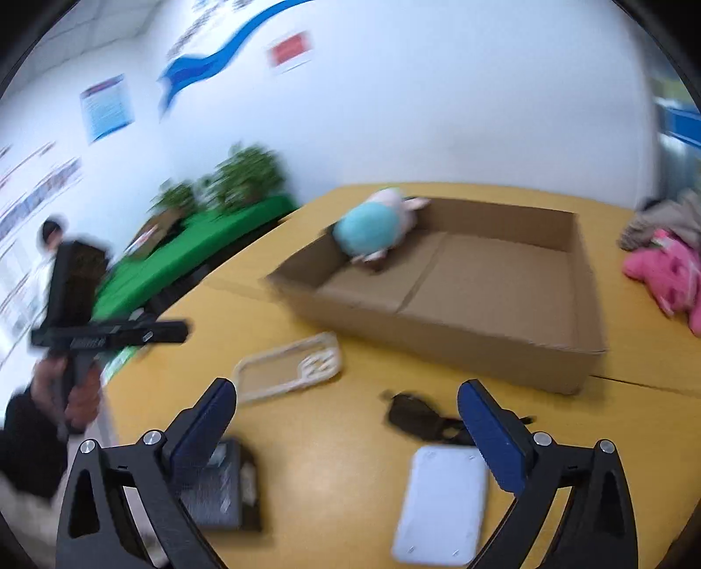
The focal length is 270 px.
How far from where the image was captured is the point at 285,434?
26.6 cm

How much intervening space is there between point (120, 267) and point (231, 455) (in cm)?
183.3

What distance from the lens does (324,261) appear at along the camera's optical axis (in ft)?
1.580

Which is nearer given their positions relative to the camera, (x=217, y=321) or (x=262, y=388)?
(x=262, y=388)

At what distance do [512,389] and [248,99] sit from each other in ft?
5.312

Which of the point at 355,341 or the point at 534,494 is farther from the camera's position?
the point at 355,341

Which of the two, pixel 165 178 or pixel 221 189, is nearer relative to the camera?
pixel 221 189

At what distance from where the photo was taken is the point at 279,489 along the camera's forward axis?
214mm

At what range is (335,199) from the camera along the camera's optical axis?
98.9cm

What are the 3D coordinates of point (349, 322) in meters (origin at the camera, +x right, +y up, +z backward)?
(0.004, -0.026, -0.339)

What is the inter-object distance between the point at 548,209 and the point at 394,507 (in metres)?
0.506

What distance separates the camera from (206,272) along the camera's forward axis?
1107 millimetres

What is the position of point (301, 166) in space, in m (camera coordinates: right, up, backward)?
(-0.224, 0.685, -1.224)

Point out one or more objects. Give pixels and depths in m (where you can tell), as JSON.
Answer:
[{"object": "pink plush", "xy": [670, 272]}, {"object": "black box", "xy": [219, 486], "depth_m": 0.189}, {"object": "clear phone case", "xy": [289, 372]}, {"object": "grey cloth", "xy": [666, 219]}, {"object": "shallow cardboard box", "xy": [438, 333], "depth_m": 0.257}]

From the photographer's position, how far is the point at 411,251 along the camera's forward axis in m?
0.506

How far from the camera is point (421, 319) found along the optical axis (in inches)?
10.13

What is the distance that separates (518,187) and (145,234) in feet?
6.229

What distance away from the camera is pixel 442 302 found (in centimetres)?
37.0
